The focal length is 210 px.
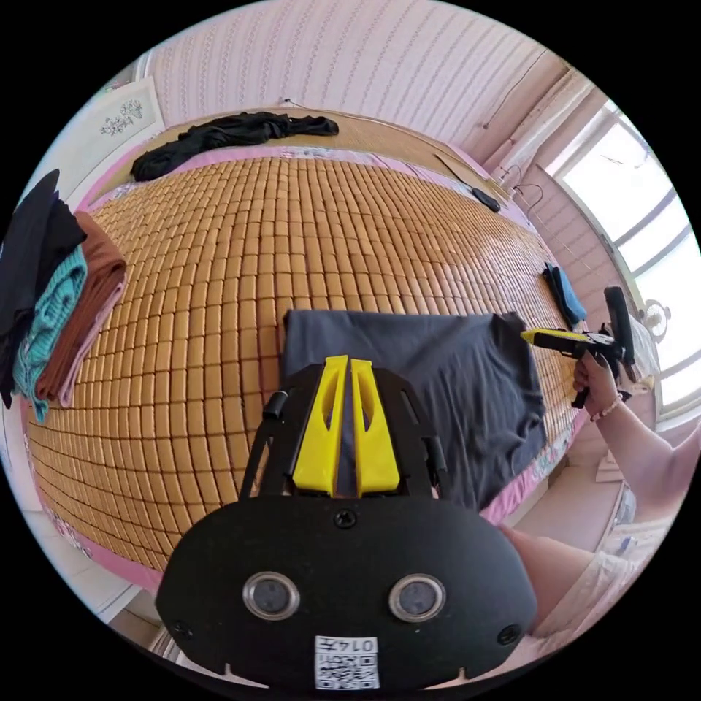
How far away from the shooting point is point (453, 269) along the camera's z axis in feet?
1.304

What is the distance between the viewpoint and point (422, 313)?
332 mm

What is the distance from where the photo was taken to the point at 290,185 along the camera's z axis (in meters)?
0.362

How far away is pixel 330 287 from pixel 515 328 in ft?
1.321

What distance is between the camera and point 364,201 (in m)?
0.393

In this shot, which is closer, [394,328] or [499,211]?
[394,328]

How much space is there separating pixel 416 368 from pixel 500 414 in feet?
0.657

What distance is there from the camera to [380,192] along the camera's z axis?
430 mm

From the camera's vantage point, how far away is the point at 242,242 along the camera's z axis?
0.279 metres

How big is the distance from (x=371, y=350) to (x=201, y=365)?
22.6cm

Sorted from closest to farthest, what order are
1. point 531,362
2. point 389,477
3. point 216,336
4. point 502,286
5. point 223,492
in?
point 389,477 < point 223,492 < point 216,336 < point 531,362 < point 502,286

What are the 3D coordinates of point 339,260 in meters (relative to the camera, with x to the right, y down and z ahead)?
(-0.021, -0.159, 0.319)

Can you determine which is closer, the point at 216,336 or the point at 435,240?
the point at 216,336

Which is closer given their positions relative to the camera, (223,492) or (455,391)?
(223,492)

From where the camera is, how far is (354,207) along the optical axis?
14.87 inches

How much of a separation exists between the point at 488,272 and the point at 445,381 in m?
0.365

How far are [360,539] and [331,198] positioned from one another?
20.40 inches

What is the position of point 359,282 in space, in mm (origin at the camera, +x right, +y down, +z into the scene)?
(12, -117, 316)

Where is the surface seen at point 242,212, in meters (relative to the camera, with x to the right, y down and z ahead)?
(-0.209, -0.275, 0.300)

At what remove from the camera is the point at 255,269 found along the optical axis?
0.888ft

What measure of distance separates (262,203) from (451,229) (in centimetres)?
47.0

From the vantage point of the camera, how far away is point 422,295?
347 millimetres

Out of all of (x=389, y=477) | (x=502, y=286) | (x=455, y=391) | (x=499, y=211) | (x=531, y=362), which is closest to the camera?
(x=389, y=477)
